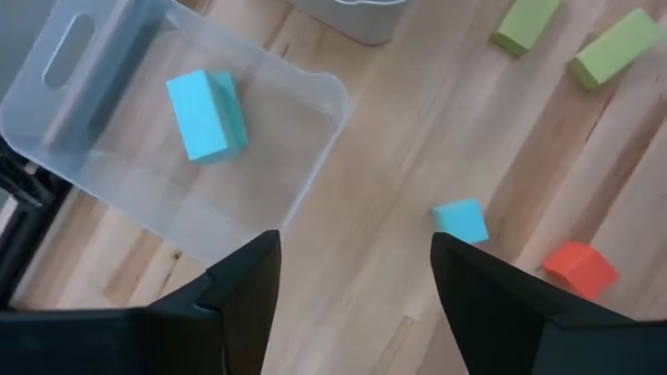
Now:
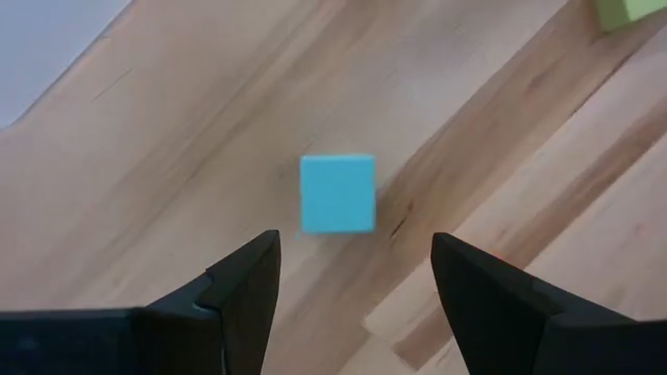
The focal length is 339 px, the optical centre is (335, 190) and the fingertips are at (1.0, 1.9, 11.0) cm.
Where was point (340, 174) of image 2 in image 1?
[462, 212]
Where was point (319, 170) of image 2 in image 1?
[450, 213]
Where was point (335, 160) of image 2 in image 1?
[457, 206]
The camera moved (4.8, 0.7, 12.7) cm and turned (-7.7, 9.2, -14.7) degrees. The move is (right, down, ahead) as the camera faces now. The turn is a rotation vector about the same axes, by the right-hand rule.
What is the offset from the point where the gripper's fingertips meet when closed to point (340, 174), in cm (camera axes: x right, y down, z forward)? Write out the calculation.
Match in image 1: (462, 212)
Lens distortion: small
With the camera's turn undone = (462, 212) rotated by (7.7, -9.2, 14.7) degrees = (400, 190)
Parallax in x = 400 - 340 = 60 px
Pixels from centre = 400 - 335 = 65 px
Depth = (focal length * move right - pixels from centre * move ahead) / parallax = (339 * 4.8 - 65 * 12.7) / 60 = (1627.2 - 825.5) / 60 = 801.7 / 60 = 13.4 cm
Right of the camera = (x - centre x) * depth / focal length = (340 - 335) * 13.4 / 339 = 0.2 cm
Down from the camera = (y - centre y) * depth / focal length = (174 - 190) * 13.4 / 339 = -0.6 cm
From the fingertips = (right, down, depth) - fingertips = (0.2, -0.6, 13.4) - (1.0, 1.9, 11.0) = (-0.8, -2.5, 2.4) cm
Would the fingertips close on that exact spot? no
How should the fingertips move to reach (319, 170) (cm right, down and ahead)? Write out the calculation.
Match in image 1: (450, 213)
Lens distortion: small
With the camera's turn undone = (450, 213) rotated by (7.7, -9.2, 14.7) degrees = (389, 188)
Parallax in x = 389 - 319 = 70 px
Pixels from centre = 389 - 335 = 54 px
Depth = (focal length * move right - pixels from centre * move ahead) / parallax = (339 * 4.8 - 54 * 12.7) / 70 = (1627.2 - 685.8) / 70 = 941.4 / 70 = 13.4 cm
Right of the camera = (x - centre x) * depth / focal length = (319 - 335) * 13.4 / 339 = -0.6 cm
Down from the camera = (y - centre y) * depth / focal length = (170 - 190) * 13.4 / 339 = -0.8 cm
From the fingertips = (right, down, depth) - fingertips = (-0.6, -0.8, 13.4) - (1.0, 1.9, 11.0) = (-1.6, -2.7, 2.4) cm
Would the fingertips close on that exact spot? no
